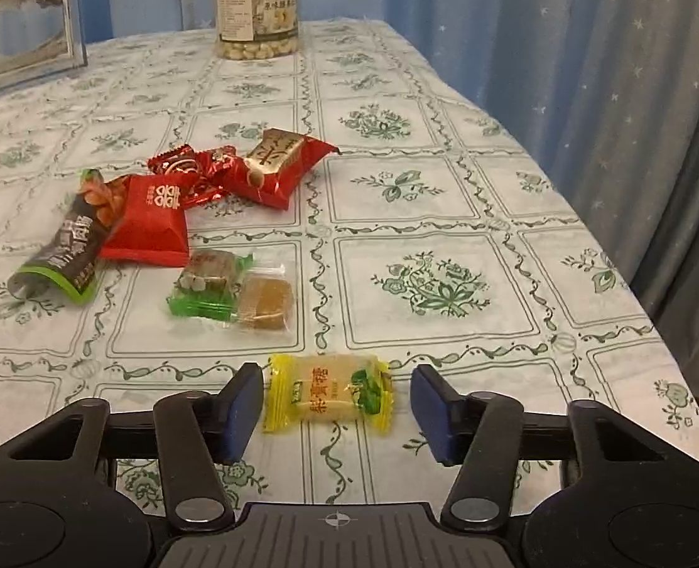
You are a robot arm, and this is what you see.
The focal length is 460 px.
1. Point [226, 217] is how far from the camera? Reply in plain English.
That's 25.5 centimeters.
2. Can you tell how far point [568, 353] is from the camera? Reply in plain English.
I'd estimate 18.5 centimeters.
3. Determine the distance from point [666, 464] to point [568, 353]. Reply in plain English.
They're about 13.1 centimeters apart.
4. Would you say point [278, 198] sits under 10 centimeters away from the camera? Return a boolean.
false
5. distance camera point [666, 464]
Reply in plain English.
Approximately 6.1 centimeters.
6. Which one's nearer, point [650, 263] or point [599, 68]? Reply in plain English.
Point [599, 68], I think.
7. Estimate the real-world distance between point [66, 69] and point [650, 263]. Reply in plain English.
Best guess: 140.9 centimeters.
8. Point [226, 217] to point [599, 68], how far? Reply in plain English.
They're about 96.8 centimeters apart.
